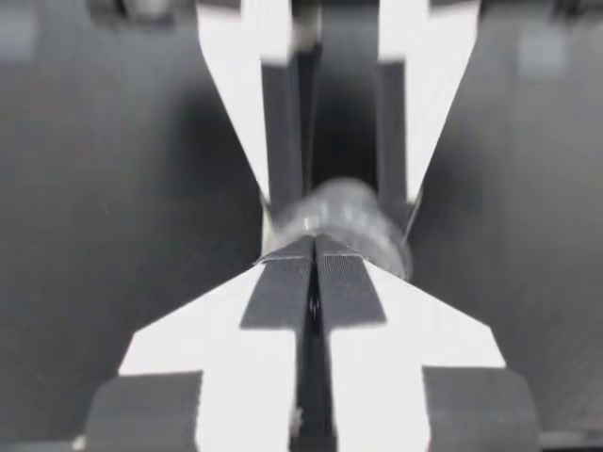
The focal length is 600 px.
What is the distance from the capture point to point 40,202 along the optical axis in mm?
213

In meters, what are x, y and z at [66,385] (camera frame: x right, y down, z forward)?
(-0.082, 0.053, 0.193)

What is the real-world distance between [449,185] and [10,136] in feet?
0.533

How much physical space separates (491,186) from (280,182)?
0.096 metres

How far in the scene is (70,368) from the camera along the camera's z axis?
0.640 ft

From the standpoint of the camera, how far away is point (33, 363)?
0.195 m

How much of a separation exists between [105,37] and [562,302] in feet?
0.647

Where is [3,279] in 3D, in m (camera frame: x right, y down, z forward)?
(-0.108, 0.019, 0.204)

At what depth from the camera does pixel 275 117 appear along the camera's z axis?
5.99 inches

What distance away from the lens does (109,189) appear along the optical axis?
0.216 meters

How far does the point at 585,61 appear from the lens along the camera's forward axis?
23.8 centimetres

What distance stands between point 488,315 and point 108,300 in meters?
0.129

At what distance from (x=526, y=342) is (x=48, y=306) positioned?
16.1 cm

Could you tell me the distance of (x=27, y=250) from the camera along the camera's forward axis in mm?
207

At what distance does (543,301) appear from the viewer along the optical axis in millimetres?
207

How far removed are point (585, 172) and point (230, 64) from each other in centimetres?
14.4

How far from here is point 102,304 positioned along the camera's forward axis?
20.2 centimetres

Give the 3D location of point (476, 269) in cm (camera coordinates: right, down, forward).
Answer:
(5.4, 1.6, 21.0)
